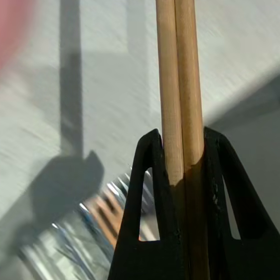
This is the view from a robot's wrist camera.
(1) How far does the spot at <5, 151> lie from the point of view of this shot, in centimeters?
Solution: 21.0
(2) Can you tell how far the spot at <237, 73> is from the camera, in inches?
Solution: 11.5
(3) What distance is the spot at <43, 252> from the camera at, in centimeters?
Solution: 20.2
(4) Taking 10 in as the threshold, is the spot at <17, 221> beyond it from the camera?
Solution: no
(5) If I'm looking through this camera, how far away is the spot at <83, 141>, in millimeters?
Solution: 228
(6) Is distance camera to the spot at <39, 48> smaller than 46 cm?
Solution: yes
